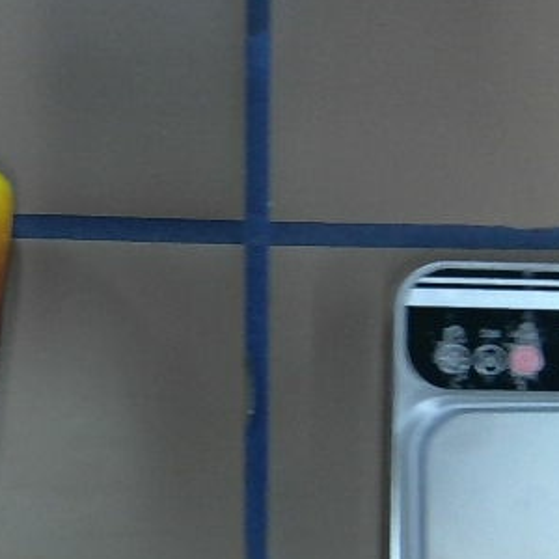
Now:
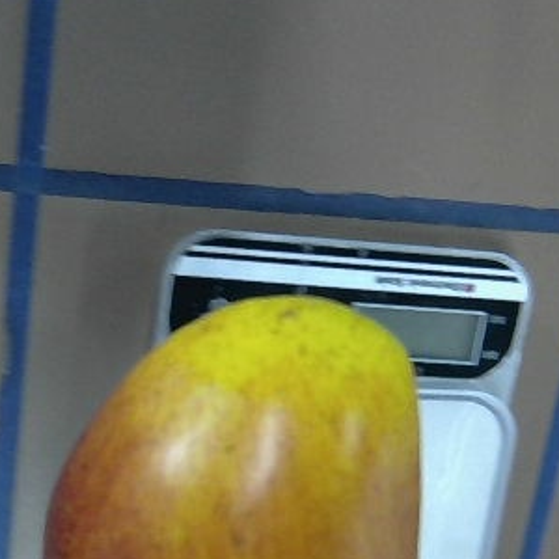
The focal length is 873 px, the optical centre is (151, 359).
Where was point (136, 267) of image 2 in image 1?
[363, 305]
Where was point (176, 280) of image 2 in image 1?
[409, 311]
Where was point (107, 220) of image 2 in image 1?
[333, 264]
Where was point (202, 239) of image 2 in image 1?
[427, 272]
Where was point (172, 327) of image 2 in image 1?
[412, 356]
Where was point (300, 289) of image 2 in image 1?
[527, 312]
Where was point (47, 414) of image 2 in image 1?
[289, 454]
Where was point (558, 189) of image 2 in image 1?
out of view
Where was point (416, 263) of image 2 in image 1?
out of view
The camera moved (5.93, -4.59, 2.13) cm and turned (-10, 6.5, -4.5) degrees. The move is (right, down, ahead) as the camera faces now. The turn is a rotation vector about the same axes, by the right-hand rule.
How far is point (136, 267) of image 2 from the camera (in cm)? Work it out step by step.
Match in image 1: (363, 305)
Lens distortion: small
Corrected for the turn = (363, 305) rotated by (10, -6.5, 4.5) degrees = (274, 165)
Parallax in x = 274 − 136 = 138 px
Pixels from centre = 274 − 151 = 123 px
Depth = (focal length × move right − pixels from centre × move ahead) ÷ parallax = (873 × 5.93 − 123 × 2.13) ÷ 138 = (5176.89 − 261.99) ÷ 138 = 4914.9 ÷ 138 = 35.6 cm
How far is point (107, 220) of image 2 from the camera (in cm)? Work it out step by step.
Match in image 1: (333, 264)
Lens distortion: small
Corrected for the turn = (333, 264) rotated by (10, -6.5, 4.5) degrees = (249, 120)
Parallax in x = 249 − 107 = 142 px
Pixels from centre = 249 − 151 = 98 px
Depth = (focal length × move right − pixels from centre × move ahead) ÷ parallax = (873 × 5.93 − 98 × 2.13) ÷ 142 = (5176.89 − 208.74) ÷ 142 = 4968.15 ÷ 142 = 35.0 cm
